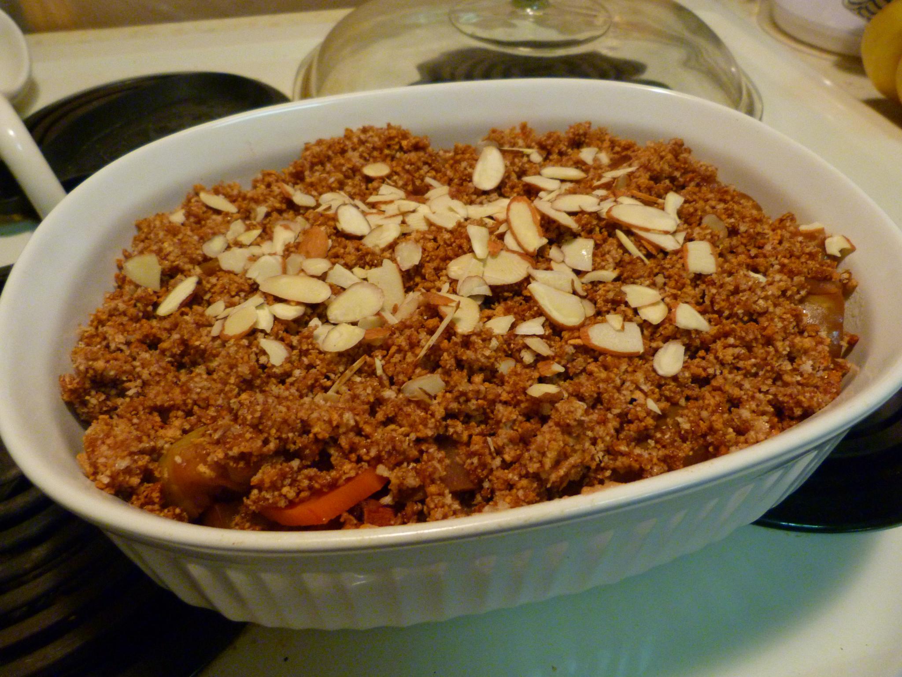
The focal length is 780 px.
Q: what is distance of the sliced almond at (297, 288) to the camera
Options: 41.2 in | 19.5 in | 9.2 in | 87.1 in
A: 9.2 in
Q: What's the distance from my viewpoint to the crumble topping at (450, 329)?
Options: 4.0 in | 1.9 in | 8.8 in | 19.1 in
A: 8.8 in
Q: Looking at this photo, what's the depth of the spot at (518, 176)?
Options: 7.2 in | 16.8 in | 11.0 in | 4.7 in
A: 11.0 in
Q: How much is the distance from the crumble topping at (450, 329) to the sliced almond at (297, 288)?
Options: 1.9 in | 1.1 in
A: 1.9 in
Q: What is the true 3D distance from the spot at (319, 500) to the spot at (518, 176)?
Options: 3.2 in | 5.5 in | 1.9 in
A: 5.5 in
Q: hey which is further back, the spot at (2, 134) or the spot at (681, 443)
Options: the spot at (681, 443) | the spot at (2, 134)
A: the spot at (2, 134)
Q: Determine the distance from the spot at (2, 134) to the spot at (681, 443).
Options: 9.4 in | 21.1 in | 6.2 in | 14.1 in
A: 9.4 in
Q: What's the range from the camera to the spot at (319, 500)?
Options: 16.6 in | 7.7 in
A: 7.7 in
